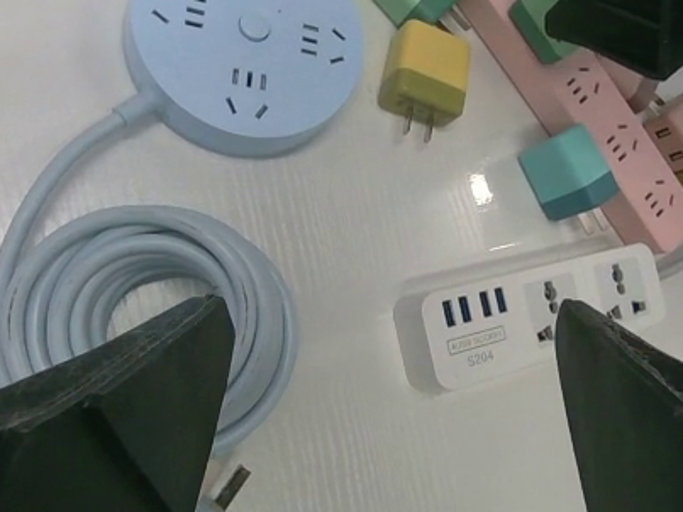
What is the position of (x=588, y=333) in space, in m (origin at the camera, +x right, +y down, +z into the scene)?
(0.044, 0.014, 0.115)

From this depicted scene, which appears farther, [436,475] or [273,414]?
[436,475]

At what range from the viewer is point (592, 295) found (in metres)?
0.35

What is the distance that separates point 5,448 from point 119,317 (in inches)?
9.08

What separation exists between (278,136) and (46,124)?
9.9 cm

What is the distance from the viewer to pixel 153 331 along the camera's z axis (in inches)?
4.73

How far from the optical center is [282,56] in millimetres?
310

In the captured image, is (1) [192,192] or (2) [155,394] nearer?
(2) [155,394]

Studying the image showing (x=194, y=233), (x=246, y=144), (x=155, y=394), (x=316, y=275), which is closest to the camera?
(x=155, y=394)

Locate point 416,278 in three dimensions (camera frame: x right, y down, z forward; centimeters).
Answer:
(4.0, 1.2, 34.9)

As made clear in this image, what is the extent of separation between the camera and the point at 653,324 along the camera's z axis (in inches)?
15.83

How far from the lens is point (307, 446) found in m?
0.32

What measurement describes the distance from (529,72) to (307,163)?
0.14 m

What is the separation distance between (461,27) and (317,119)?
123 millimetres

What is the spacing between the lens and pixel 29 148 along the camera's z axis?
294 millimetres

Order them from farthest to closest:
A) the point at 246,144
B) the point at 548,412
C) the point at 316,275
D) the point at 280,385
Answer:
the point at 548,412
the point at 316,275
the point at 246,144
the point at 280,385

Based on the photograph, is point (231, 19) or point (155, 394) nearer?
point (155, 394)

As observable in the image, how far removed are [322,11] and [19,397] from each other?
10.58 inches

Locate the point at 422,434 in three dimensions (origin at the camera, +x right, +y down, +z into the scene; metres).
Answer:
(0.042, 0.091, 0.338)

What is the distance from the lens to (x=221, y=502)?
11.12 inches

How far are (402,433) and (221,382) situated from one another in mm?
205

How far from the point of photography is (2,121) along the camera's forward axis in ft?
0.96

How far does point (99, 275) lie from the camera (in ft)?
0.86
